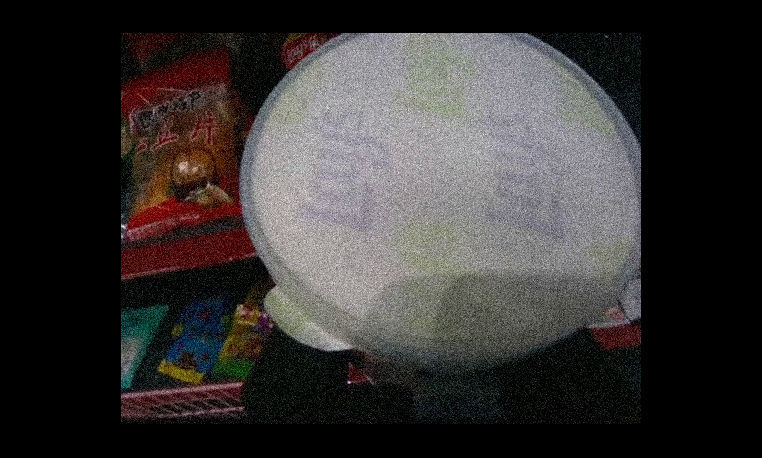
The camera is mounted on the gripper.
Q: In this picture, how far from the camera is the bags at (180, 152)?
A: Around 48.3 cm.
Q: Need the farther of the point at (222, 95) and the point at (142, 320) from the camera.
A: The point at (142, 320).
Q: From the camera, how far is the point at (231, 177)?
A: Around 48.9 cm.
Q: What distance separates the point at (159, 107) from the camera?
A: Around 52.0 cm.
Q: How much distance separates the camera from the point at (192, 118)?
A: Around 50.2 cm.
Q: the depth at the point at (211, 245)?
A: Around 45.8 cm.
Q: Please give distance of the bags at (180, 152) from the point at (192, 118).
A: Around 5.6 cm.
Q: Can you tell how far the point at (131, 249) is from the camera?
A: Around 48.3 cm.
